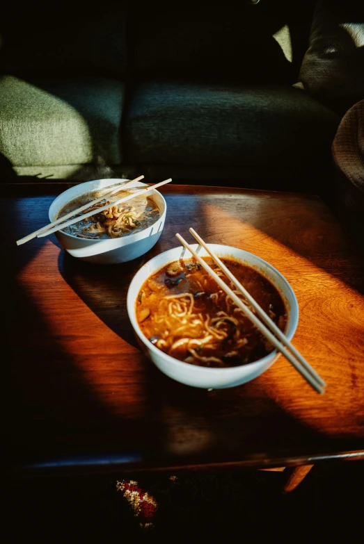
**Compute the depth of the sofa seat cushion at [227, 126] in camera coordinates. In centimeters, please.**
approximately 130.4 centimeters

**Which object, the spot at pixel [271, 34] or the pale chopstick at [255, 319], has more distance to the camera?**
the spot at pixel [271, 34]

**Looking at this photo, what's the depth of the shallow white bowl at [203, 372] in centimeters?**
approximately 37.5 centimeters

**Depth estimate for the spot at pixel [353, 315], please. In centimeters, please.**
approximately 54.8 centimeters

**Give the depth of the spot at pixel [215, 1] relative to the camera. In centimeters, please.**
approximately 158.1 centimeters

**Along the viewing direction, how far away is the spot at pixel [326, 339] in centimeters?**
approximately 50.9 centimeters

